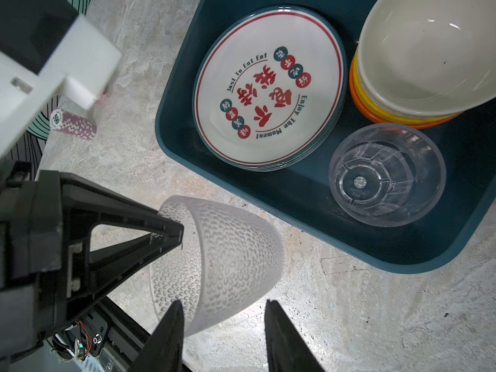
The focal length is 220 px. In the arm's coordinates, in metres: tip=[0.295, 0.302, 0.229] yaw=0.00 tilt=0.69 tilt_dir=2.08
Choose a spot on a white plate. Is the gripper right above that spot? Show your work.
White plate: pixel (267, 87)
Where the gripper would land: (220, 312)
Gap right in the picture ≈ -0.007 m (as if seen from straight overhead; perspective puts the point's pixel right of the landing spot)
Gap up in the picture ≈ 0.201 m
Picture right, in the arm's axes = (cos(yaw), sin(yaw)) = (cos(0.00), sin(0.00)) = (1.000, 0.000)
Picture up, in the arm's axes = (-sin(yaw), cos(yaw)) = (0.000, 1.000)
Move = gap right · picture right + gap up · picture up = -0.007 · (1.000, 0.000) + 0.201 · (0.000, 1.000) = (-0.007, 0.201) m
Target = tip + move = (0.295, 0.302) + (-0.007, 0.201) = (0.288, 0.503) m
Length of the move = √((-0.007)² + 0.201²) = 0.201 m
Lined up (within 0.02 m)? 0.201 ≥ 0.02, so no
